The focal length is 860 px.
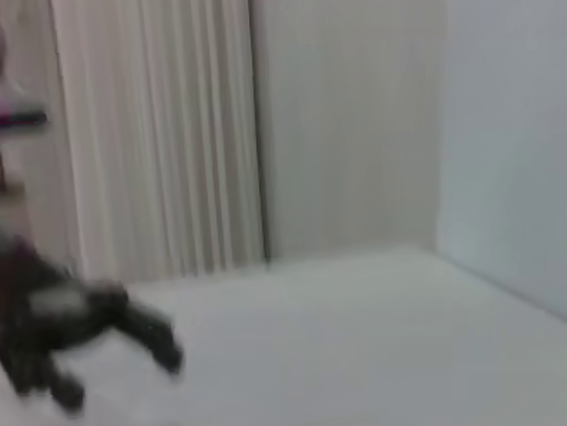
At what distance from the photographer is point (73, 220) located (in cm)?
191.9

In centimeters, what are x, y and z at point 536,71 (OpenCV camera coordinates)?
(22.1, -12.3, 75.8)

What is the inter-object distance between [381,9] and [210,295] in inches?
20.86

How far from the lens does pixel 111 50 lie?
69.42 inches

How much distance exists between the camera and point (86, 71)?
1.779 metres

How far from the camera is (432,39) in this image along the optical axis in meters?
1.063

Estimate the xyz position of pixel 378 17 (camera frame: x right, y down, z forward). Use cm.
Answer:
(13.1, -26.9, 119.8)

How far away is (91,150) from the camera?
6.052 ft

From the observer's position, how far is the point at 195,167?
1.867m

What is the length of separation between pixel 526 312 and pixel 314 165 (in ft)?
2.543

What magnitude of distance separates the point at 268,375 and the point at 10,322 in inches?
10.02

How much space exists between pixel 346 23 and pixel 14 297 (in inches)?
35.91

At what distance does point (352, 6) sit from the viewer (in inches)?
50.38

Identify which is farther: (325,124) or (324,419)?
(325,124)

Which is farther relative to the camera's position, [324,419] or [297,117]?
[297,117]

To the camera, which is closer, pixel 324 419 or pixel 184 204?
pixel 324 419

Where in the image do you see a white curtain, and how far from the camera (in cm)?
(150, 80), 179.1 cm

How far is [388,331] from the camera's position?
0.750 m
